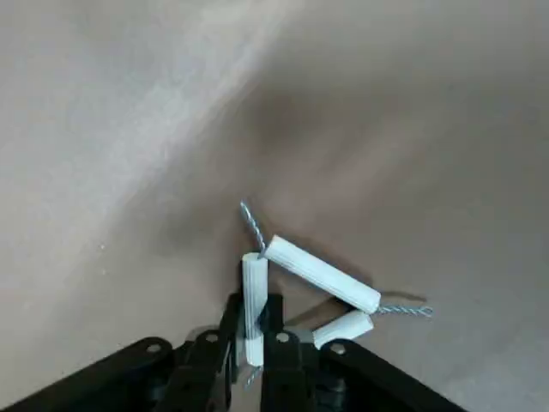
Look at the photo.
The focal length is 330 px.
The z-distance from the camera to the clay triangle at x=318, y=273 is 14.4 centimetres.
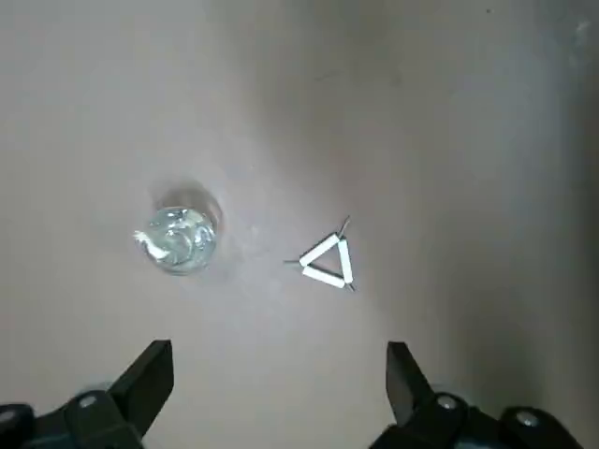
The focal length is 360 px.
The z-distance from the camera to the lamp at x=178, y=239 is 37.6 centimetres.
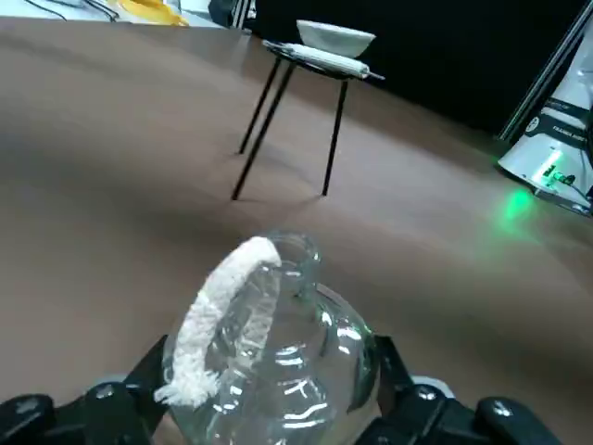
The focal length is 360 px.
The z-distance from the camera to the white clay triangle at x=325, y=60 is 28.4 centimetres.
